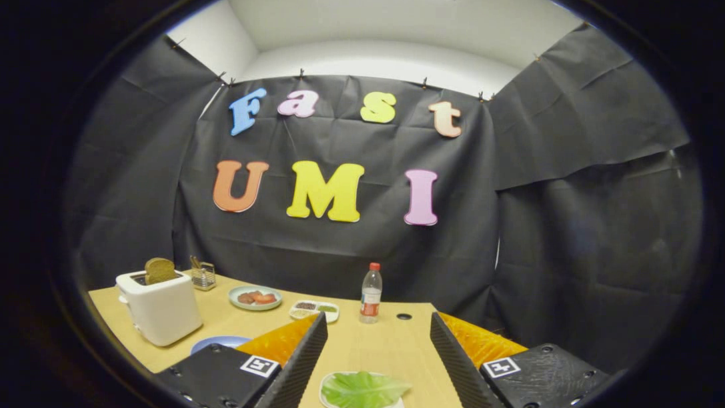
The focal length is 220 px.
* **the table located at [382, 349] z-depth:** 42.6 cm.
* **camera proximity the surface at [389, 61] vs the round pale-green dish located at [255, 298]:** The round pale-green dish located at [255, 298].
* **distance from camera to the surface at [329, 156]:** 105.5 cm.
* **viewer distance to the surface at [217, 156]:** 101.8 cm.
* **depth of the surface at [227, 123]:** 105.7 cm.
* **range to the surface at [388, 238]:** 98.5 cm.
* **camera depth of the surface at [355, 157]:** 105.7 cm.
